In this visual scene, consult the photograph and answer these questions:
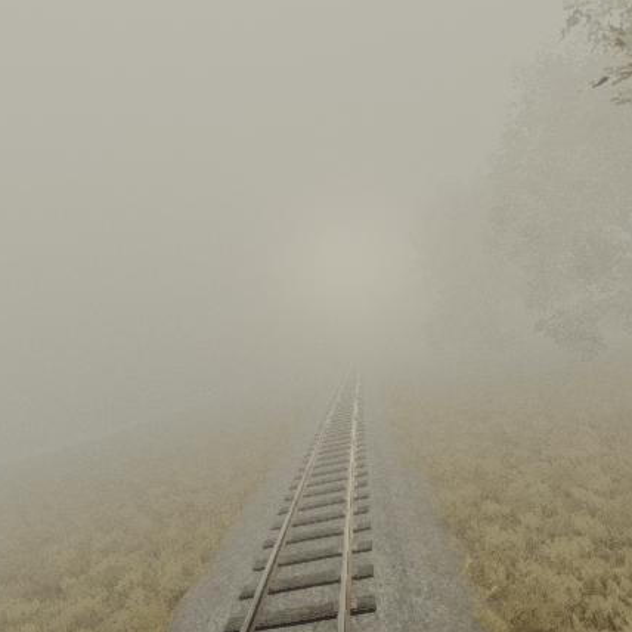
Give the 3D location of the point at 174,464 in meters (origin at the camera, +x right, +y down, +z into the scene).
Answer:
(-7.99, 8.21, 27.12)

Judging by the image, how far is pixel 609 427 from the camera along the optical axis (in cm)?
1505

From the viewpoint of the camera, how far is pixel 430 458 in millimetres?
17357

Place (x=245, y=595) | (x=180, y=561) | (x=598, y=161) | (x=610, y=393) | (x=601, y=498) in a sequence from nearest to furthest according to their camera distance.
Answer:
(x=245, y=595) → (x=601, y=498) → (x=180, y=561) → (x=610, y=393) → (x=598, y=161)

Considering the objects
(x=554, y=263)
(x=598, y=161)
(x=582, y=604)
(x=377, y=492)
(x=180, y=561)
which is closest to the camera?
(x=582, y=604)

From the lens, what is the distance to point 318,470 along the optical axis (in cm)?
1740

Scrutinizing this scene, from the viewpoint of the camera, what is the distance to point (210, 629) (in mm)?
8491

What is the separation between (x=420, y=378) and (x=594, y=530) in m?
34.2

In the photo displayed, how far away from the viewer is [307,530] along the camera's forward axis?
468 inches

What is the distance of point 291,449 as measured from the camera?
23000 mm

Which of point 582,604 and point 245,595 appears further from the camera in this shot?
point 245,595

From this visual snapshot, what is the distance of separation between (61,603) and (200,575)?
361 centimetres

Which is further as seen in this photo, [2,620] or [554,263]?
[554,263]

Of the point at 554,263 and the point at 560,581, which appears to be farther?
the point at 554,263

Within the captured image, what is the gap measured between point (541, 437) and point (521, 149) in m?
17.6

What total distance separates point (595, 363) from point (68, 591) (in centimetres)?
2747

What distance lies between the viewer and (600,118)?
21.4 meters

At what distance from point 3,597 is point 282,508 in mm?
7188

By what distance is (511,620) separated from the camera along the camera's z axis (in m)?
7.50

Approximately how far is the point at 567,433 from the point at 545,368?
1588cm
